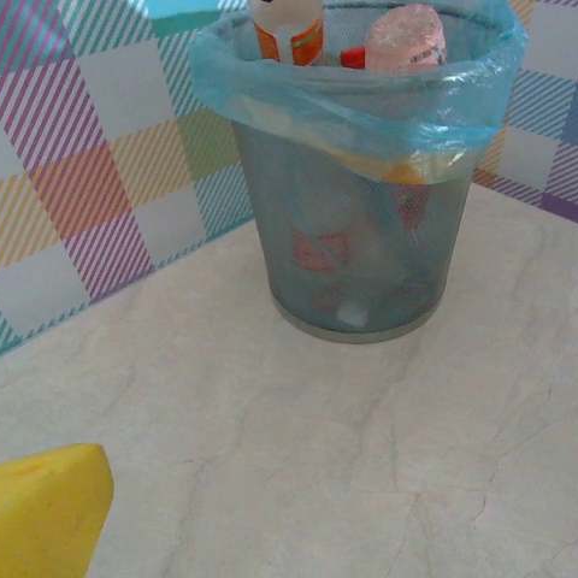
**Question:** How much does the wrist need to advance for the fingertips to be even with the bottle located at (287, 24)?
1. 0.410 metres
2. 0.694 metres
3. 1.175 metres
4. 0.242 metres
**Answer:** 1

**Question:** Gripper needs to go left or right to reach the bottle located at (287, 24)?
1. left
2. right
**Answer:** 1

